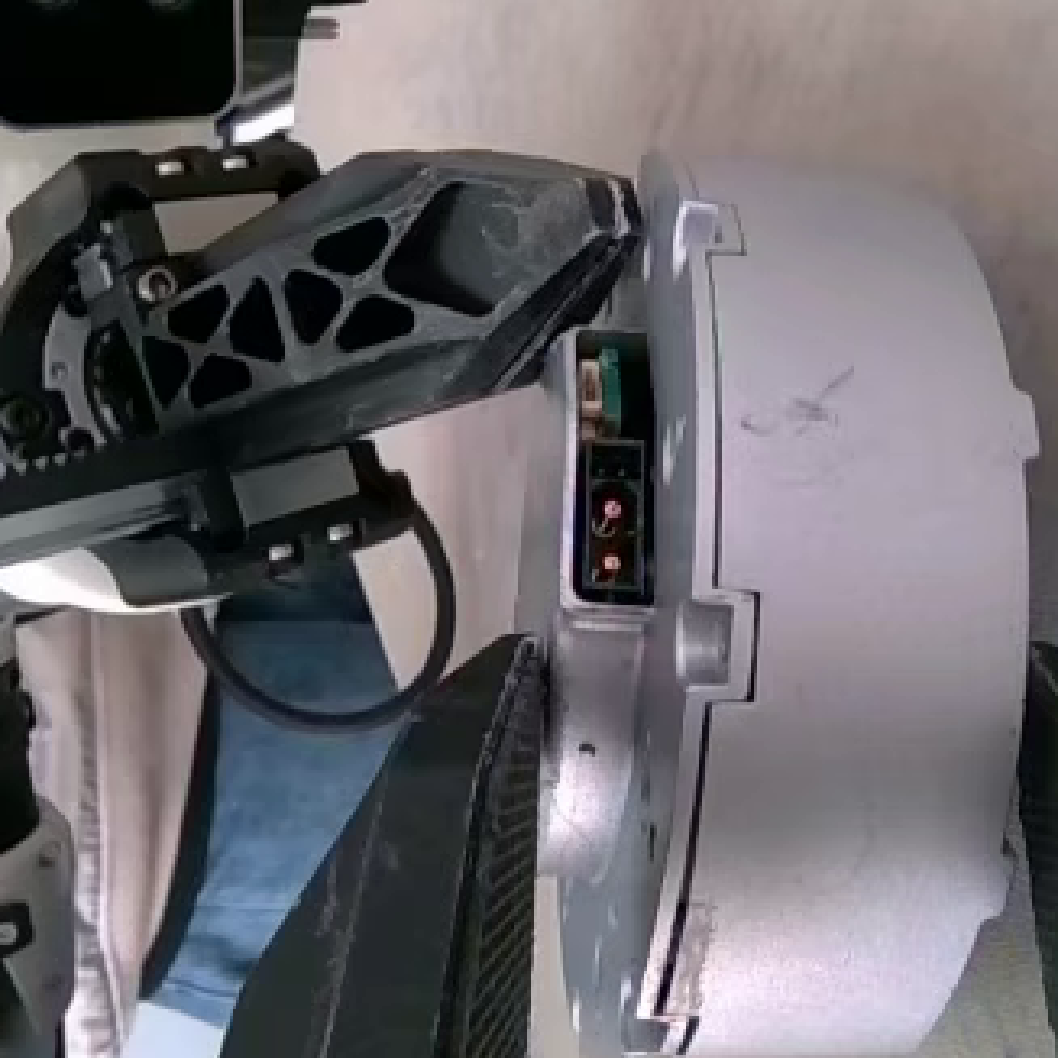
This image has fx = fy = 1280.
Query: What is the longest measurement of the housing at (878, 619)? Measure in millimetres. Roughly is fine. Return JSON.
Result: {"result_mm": 66}
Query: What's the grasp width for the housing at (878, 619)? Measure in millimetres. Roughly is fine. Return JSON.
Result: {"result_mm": 35}
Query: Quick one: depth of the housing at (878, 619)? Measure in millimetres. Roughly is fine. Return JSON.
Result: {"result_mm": 84}
